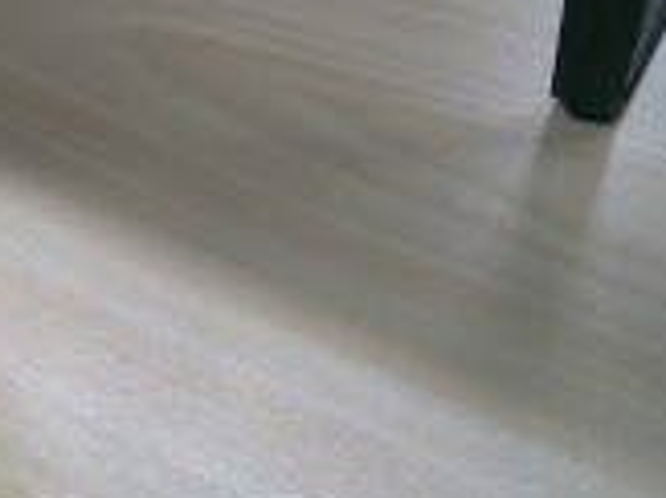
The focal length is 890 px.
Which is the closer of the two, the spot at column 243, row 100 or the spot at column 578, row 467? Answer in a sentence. Between the spot at column 243, row 100 and the spot at column 578, row 467, the one more in the foreground is the spot at column 578, row 467.
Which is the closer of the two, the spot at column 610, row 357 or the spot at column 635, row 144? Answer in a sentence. Between the spot at column 610, row 357 and the spot at column 635, row 144, the one more in the foreground is the spot at column 610, row 357.
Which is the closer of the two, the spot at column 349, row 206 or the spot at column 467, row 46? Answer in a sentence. Between the spot at column 349, row 206 and the spot at column 467, row 46, the one more in the foreground is the spot at column 349, row 206.
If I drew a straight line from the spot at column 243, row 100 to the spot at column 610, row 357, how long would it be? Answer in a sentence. Going straight from the spot at column 243, row 100 to the spot at column 610, row 357 covers 11.4 cm.
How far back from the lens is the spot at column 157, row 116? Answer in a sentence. The camera is separated from the spot at column 157, row 116 by 23.4 cm.
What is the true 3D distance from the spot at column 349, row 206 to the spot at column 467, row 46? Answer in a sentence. The direct distance between the spot at column 349, row 206 and the spot at column 467, row 46 works out to 6.5 cm.
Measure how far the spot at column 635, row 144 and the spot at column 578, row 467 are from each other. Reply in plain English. Straight-line distance, the spot at column 635, row 144 to the spot at column 578, row 467: 8.4 cm.
